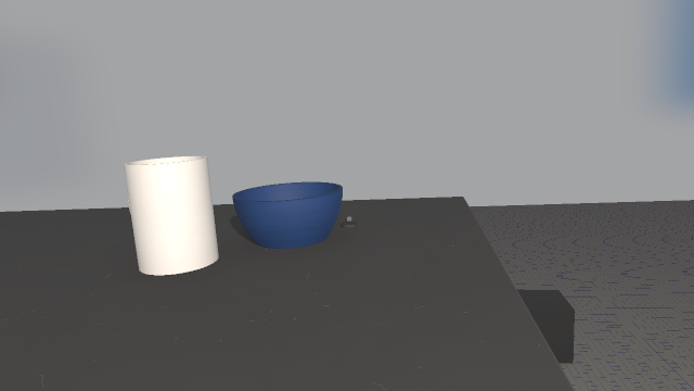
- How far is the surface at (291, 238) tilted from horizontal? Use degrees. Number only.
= 62
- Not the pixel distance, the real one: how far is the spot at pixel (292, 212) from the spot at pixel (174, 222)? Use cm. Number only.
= 10.7
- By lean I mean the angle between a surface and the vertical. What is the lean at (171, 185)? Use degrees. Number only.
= 0
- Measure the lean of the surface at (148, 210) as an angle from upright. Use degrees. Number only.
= 0
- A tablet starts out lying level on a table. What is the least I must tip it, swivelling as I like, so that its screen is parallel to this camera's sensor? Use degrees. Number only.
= 80
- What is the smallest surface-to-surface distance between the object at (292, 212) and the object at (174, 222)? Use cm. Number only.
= 2.5
